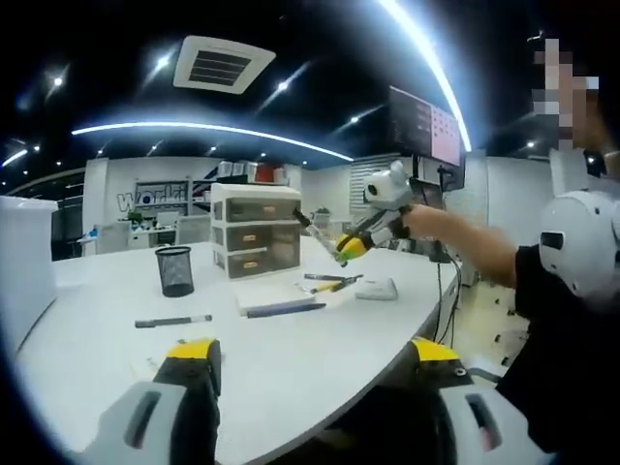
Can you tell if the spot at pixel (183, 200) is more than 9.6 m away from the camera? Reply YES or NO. NO
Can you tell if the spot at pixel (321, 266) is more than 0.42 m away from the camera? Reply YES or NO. YES
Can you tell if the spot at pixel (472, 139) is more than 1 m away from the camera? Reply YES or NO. YES
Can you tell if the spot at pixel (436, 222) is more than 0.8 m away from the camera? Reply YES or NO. NO
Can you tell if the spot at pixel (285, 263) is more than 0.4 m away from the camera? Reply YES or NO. YES
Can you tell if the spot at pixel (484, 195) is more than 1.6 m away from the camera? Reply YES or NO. YES
